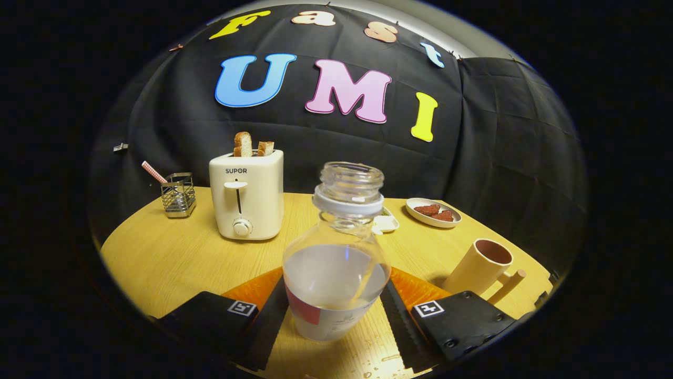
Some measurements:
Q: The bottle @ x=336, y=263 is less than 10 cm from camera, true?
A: Yes.
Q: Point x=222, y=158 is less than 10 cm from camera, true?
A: No.
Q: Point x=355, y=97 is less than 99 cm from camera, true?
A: Yes.
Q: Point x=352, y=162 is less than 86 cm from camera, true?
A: Yes.
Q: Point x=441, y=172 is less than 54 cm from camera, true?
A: No.
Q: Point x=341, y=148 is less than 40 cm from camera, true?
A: No.
